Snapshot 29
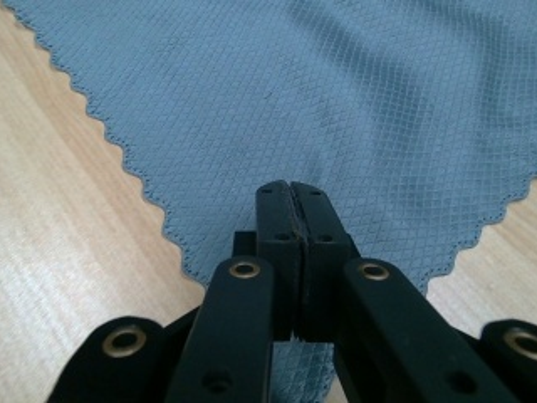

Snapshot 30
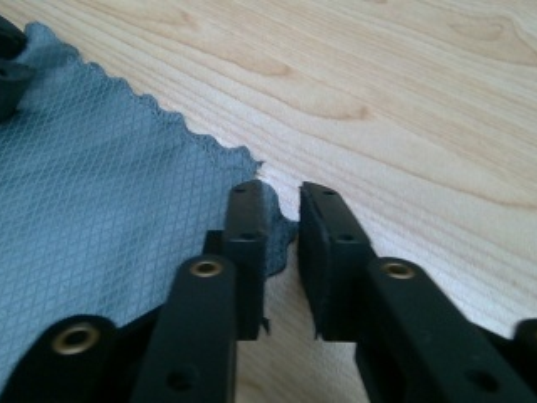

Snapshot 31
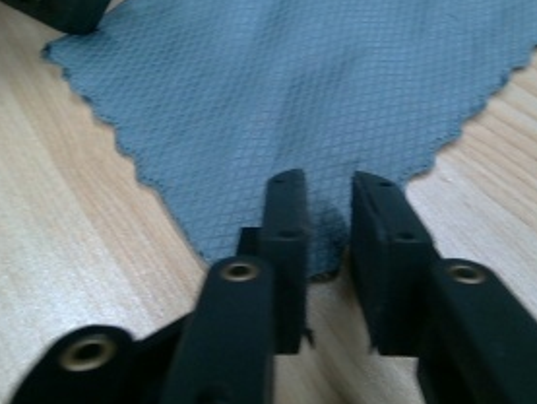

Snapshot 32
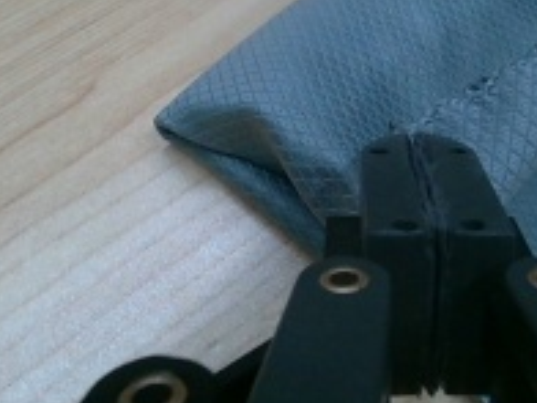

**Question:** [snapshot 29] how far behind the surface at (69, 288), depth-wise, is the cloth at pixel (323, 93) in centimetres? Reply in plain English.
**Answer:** 3.7 cm, approximately.

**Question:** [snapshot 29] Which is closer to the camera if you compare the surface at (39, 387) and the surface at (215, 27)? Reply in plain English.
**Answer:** The surface at (39, 387), I think.

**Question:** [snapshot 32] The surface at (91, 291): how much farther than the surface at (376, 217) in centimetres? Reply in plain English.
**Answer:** Around 6.2 cm deeper.

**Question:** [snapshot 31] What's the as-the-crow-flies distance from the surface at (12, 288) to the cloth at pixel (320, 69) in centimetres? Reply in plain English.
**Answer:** Roughly 11.0 cm.

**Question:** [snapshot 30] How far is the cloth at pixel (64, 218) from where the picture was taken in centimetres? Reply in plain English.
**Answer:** Somewhere near 9.7 cm.

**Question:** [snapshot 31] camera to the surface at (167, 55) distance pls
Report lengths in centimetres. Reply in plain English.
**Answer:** Depth: 14.7 cm.

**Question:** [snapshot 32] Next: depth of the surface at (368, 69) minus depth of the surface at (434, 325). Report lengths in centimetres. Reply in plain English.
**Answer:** That's about 6.9 cm.

